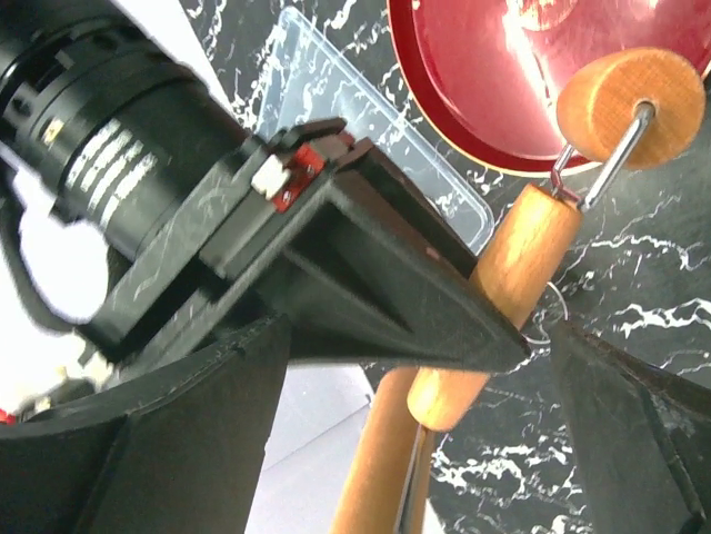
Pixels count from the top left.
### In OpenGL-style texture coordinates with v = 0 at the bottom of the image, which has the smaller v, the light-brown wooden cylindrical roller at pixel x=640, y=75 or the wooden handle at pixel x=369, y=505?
the wooden handle

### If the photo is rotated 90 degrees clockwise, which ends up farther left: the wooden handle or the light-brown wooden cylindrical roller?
the wooden handle

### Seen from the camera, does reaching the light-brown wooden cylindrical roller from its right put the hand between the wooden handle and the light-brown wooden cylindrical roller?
no

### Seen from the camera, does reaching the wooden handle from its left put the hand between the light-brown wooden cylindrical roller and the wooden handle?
no

